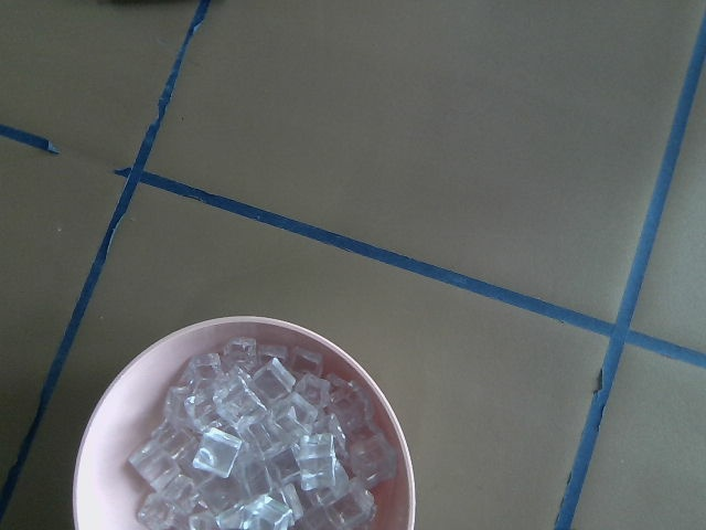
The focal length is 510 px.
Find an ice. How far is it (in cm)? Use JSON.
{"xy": [273, 381], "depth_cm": 32.9}
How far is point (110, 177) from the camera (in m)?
0.434
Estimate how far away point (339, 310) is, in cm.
40.0
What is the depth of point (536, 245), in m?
0.391
